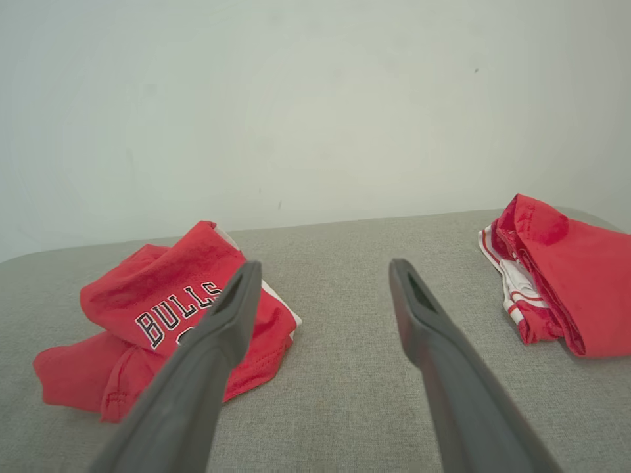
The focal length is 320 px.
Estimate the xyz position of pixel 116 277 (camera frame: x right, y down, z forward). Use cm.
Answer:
(-13.8, 2.9, 22.7)

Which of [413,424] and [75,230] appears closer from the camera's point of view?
[413,424]

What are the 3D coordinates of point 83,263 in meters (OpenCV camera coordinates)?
(-0.351, 0.040, 0.497)

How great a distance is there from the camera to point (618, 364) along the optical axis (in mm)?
202

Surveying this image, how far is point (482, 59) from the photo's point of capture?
52.8 centimetres

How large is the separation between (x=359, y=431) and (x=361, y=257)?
0.209 metres

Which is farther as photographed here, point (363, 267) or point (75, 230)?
point (75, 230)

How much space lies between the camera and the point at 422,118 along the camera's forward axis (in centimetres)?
57.2

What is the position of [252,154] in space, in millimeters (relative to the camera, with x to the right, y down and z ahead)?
(-119, -155, 626)

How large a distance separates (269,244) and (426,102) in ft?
1.222

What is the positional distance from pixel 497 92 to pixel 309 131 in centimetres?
33.1

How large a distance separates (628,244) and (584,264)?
6.3cm

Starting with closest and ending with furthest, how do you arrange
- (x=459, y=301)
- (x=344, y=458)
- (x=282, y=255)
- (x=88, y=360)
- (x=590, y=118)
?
(x=344, y=458)
(x=88, y=360)
(x=459, y=301)
(x=282, y=255)
(x=590, y=118)

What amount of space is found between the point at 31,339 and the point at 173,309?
0.226m

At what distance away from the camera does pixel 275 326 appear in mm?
247

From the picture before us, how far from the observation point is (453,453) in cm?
5.7

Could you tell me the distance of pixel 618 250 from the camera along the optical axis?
26.6 cm

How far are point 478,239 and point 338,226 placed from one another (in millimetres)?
199

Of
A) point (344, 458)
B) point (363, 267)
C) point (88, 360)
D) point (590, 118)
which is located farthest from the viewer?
point (590, 118)

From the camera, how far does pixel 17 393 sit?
27.1cm

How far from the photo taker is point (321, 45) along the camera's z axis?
0.545 meters

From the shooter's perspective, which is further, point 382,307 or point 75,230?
point 75,230

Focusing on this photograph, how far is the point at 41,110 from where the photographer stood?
0.632 m
